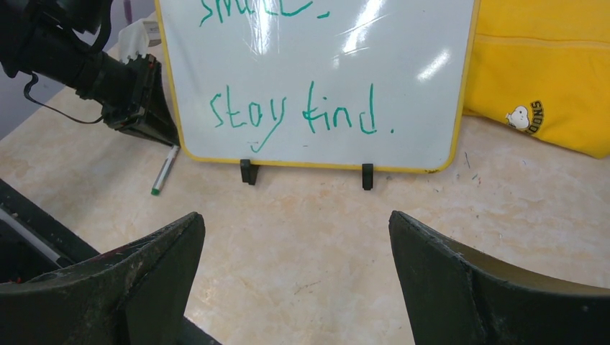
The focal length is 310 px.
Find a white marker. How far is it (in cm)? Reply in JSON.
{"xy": [164, 172], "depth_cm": 45.3}
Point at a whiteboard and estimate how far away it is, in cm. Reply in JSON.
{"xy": [319, 82], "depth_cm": 35.5}
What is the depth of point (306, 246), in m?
0.37
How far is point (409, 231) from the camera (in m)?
0.12
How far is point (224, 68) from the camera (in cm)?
37.0
